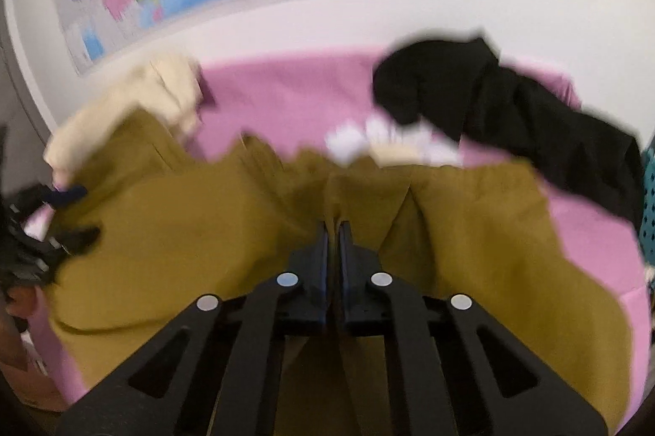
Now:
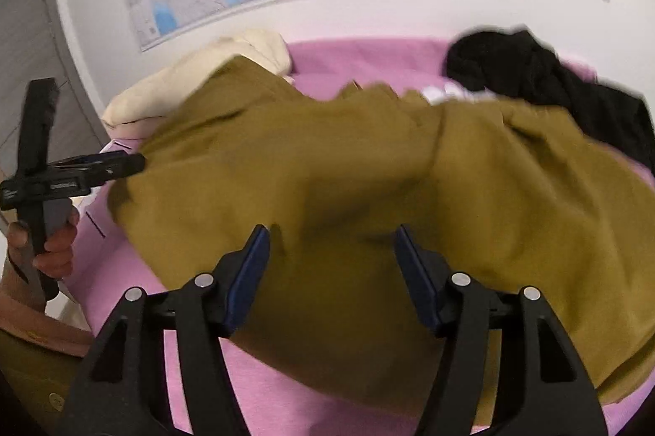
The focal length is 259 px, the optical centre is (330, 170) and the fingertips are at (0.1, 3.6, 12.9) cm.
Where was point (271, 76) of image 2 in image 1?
[162, 133]
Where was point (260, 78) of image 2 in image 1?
[152, 136]
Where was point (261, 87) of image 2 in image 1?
[151, 149]
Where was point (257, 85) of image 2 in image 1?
[148, 147]
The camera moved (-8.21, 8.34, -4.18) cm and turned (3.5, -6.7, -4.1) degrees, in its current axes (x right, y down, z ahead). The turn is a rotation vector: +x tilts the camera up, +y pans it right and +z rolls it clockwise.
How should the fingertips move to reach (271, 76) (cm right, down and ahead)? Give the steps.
Match in image 1: (162, 133)
Lens distortion: too large to triangulate
Depth ~ 32.4 cm
Right of the camera ~ -7.9 cm
Down from the camera ~ -12.6 cm
From the fingertips = (right, down, depth) - fingertips = (-7.9, -12.6, 32.4) - (0.1, 3.6, 12.9) = (-8.0, -16.2, 19.5) cm
Between the fingers? no
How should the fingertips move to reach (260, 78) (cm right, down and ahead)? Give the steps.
Match in image 1: (152, 136)
Lens distortion: noticeable, but triangulation still works here
Without the rotation = (152, 136) rotated by (-3.5, 6.7, 4.1) degrees = (197, 143)
Disparity in y = 143 - 78 = 65 px
Pixels from centre = 143 - 170 = -27 px
Depth = (focal length * move down - pixels from centre * move ahead) / disparity = (259 * 8.34 - (-27) * (-4.18)) / 65 = (2160.06 - 112.86) / 65 = 2047.2 / 65 = 31.5 cm
Right of the camera ~ -9.2 cm
Down from the camera ~ -12.0 cm
From the fingertips = (right, down, depth) - fingertips = (-9.2, -12.0, 31.5) - (0.1, 3.6, 12.9) = (-9.3, -15.6, 18.6) cm
Between the fingers? no
